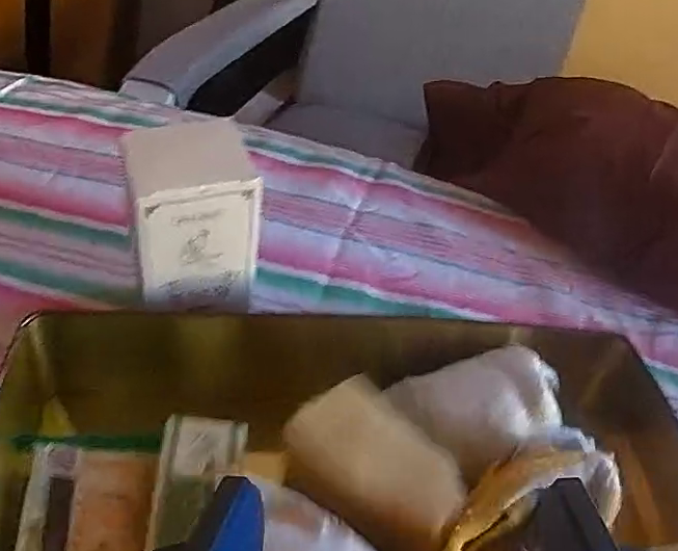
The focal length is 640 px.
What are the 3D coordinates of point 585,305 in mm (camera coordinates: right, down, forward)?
(151, 17, 374)

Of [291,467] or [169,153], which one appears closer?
[291,467]

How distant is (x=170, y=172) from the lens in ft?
0.811

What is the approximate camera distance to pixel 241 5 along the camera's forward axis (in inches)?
29.91

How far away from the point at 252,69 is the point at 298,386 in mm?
864

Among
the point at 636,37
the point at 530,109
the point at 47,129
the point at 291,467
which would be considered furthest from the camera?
the point at 636,37

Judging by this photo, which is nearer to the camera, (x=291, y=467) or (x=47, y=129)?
(x=291, y=467)

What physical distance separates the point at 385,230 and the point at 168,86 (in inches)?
12.05

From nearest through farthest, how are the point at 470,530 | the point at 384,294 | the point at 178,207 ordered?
the point at 470,530
the point at 178,207
the point at 384,294

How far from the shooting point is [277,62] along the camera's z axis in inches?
41.52

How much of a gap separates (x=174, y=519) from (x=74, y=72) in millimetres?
1122

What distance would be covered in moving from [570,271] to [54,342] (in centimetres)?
31.1

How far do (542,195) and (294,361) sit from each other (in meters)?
0.246

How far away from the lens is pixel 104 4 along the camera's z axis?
113.6 centimetres

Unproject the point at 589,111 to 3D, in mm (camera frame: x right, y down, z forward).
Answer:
(196, -133, 470)

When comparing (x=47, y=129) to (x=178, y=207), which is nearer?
(x=178, y=207)

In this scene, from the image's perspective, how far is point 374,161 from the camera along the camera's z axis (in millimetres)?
472

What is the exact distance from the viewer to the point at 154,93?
0.575 metres

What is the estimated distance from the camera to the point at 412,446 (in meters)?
0.210

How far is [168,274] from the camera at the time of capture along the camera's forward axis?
26.5 centimetres

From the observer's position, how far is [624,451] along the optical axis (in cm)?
27.2

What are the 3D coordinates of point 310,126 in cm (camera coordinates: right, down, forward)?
(-4.3, -21.8, 92.0)

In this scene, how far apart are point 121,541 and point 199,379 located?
0.085m
